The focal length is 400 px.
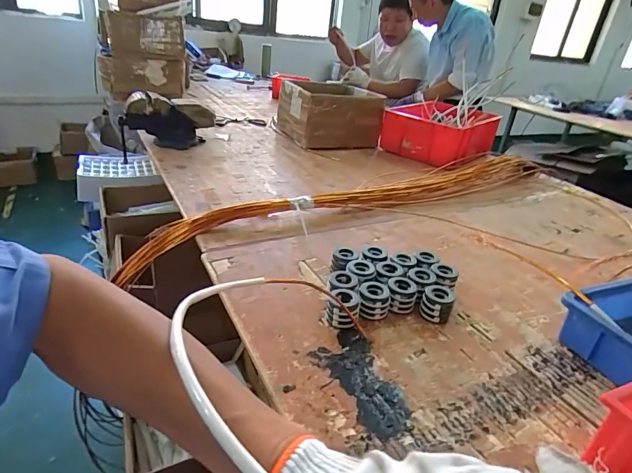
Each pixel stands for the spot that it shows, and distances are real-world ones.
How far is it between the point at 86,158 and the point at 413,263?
1876 mm

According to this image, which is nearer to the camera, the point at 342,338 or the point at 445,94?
the point at 342,338

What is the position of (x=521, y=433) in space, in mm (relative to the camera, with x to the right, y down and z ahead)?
(244, 233, 476)

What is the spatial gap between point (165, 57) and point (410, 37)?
141.2cm

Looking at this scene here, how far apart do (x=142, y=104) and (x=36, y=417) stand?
106.1 centimetres

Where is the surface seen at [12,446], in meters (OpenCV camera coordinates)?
(-0.930, 0.643, 1.231)

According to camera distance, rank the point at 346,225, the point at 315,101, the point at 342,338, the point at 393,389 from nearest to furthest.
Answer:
the point at 393,389
the point at 342,338
the point at 346,225
the point at 315,101

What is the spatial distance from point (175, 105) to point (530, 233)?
114.6 centimetres

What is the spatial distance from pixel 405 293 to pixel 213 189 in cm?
61.7

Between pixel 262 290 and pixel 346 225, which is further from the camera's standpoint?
pixel 346 225

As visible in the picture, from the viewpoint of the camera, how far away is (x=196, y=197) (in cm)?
102.4

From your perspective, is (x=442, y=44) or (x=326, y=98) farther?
(x=442, y=44)

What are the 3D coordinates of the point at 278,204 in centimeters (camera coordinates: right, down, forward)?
(-8.4, -7.1, 90.4)

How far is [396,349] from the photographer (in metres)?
0.58

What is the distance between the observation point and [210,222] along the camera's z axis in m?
0.85

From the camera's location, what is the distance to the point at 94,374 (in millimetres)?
285

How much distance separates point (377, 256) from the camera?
73.1 cm

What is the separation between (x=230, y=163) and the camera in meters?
1.26

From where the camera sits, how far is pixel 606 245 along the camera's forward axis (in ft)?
3.35

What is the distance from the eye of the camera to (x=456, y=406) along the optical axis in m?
0.50

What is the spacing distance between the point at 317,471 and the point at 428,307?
436 millimetres

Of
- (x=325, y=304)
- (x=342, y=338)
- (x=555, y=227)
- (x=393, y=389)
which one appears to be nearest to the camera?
(x=393, y=389)

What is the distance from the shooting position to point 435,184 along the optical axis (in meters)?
1.17
